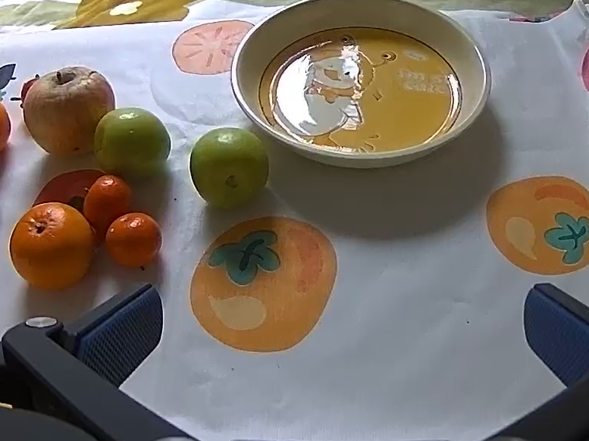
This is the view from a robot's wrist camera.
(1) Which one is farther, camera-wise: the green apple seen at x=227, y=162 or the yellow bowl?
Solution: the yellow bowl
(2) What width must the gripper clear to close on the green apple seen at x=227, y=162 in m?
Solution: about 0.051 metres
